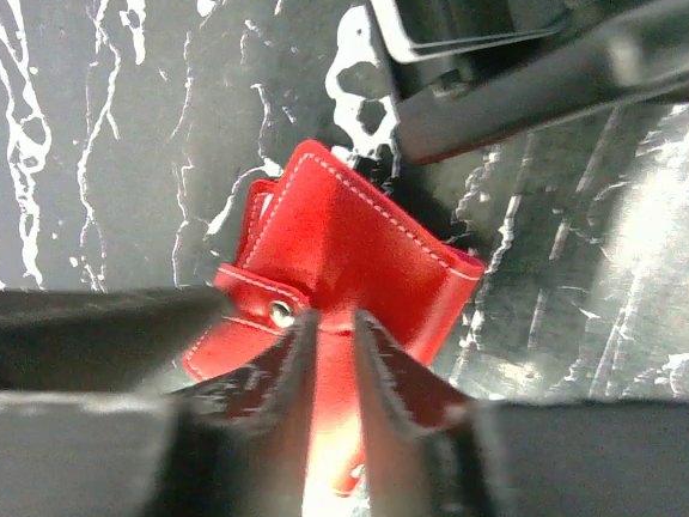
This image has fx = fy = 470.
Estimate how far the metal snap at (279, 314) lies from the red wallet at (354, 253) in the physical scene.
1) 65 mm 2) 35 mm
2
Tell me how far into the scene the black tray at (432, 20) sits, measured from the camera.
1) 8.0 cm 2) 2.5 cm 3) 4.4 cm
1
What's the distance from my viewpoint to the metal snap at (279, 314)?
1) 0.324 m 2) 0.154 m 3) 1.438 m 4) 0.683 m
2
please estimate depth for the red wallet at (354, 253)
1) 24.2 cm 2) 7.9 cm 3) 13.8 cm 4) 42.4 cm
3
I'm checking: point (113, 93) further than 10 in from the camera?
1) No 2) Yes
1
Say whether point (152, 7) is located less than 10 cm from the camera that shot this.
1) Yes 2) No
2
